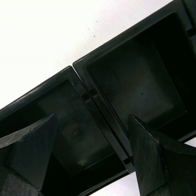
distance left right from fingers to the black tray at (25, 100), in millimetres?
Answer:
With respect to the gripper tips, the lateral displacement of the black tray at (25, 100) is 67 mm to the left.
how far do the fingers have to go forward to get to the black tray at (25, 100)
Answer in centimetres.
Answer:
In the pointing direction, the distance still to close between the jaws and the black tray at (25, 100) is 1.8 cm.
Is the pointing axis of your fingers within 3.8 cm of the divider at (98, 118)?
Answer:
Yep
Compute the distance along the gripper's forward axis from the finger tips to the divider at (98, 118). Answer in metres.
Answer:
Along the gripper's pointing direction, the divider at (98, 118) lies ahead of the fingertips by 0.011 m.
